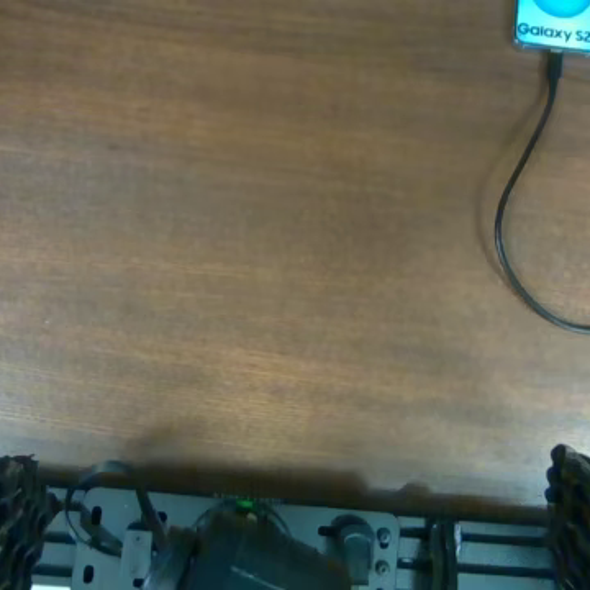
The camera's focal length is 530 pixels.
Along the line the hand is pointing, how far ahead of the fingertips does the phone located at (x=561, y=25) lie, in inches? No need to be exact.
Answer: 15 in
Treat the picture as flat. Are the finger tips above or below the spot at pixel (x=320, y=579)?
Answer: above
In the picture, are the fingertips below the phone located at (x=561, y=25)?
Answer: yes
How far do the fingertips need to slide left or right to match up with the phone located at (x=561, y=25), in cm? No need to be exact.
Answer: right: 20 cm
